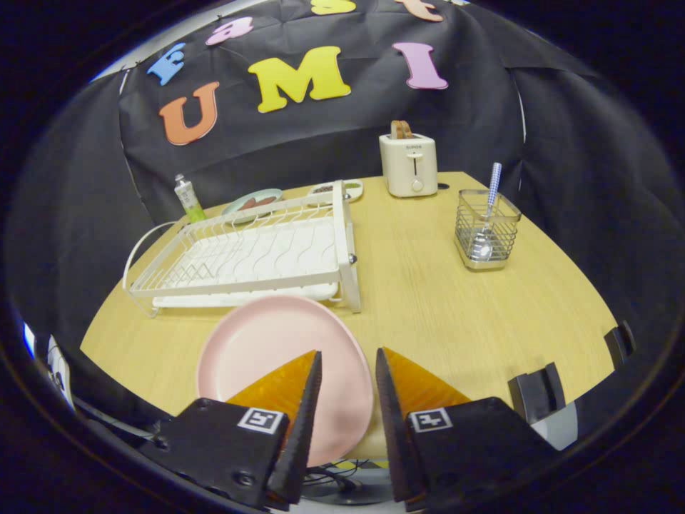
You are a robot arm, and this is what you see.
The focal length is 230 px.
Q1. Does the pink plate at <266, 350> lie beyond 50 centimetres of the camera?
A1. No

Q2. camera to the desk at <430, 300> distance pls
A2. 26.6 centimetres

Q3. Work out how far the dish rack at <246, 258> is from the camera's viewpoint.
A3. 40.5 centimetres

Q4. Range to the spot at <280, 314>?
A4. 23.9 centimetres

